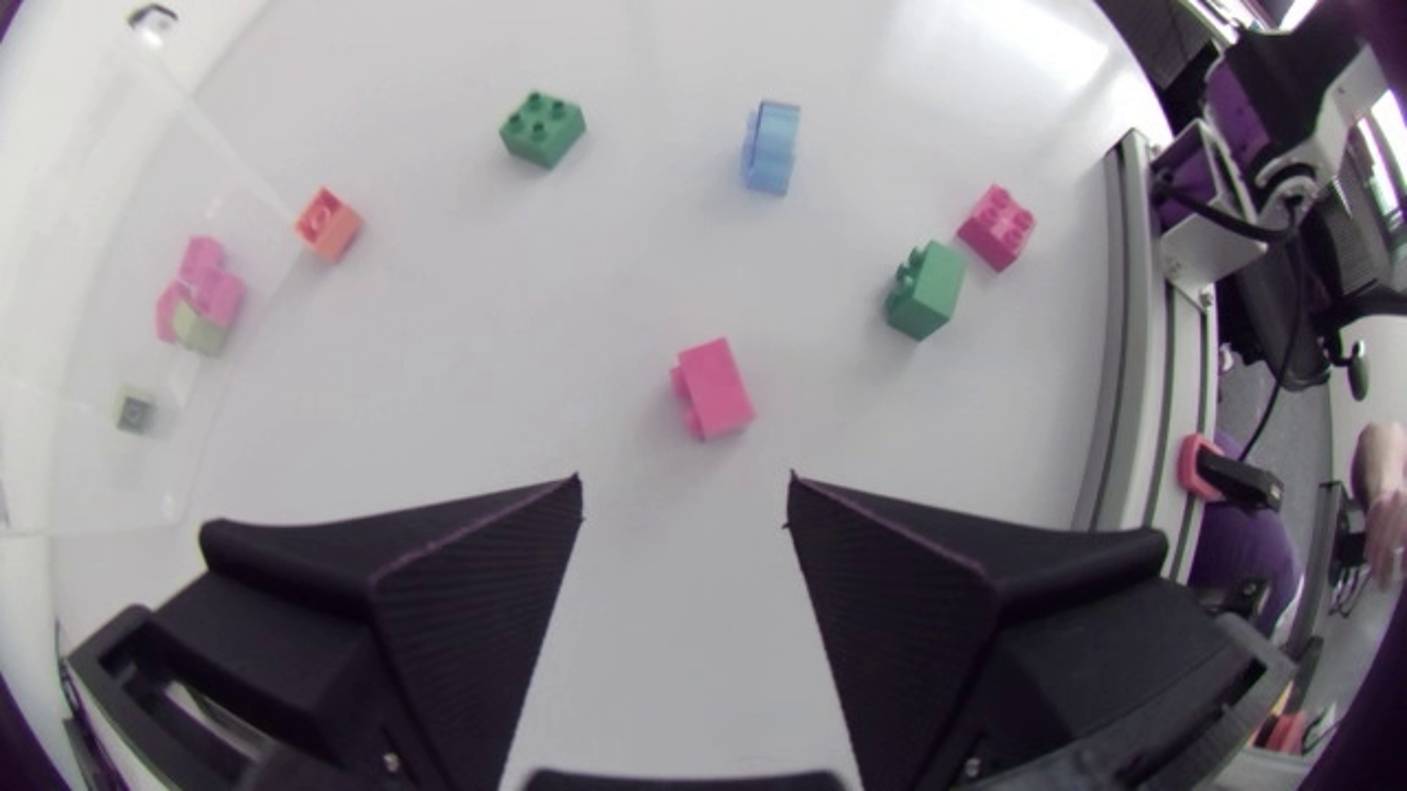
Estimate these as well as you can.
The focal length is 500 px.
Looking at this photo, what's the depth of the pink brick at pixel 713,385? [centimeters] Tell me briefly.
About 17.6 centimeters from the camera.
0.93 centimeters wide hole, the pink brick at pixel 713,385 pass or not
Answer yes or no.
No.
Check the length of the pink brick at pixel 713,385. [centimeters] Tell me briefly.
About 3.4 centimeters, I think.
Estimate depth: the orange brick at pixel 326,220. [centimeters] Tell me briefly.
21.4 centimeters.
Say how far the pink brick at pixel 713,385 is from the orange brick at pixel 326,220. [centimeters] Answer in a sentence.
They're about 22.5 centimeters apart.
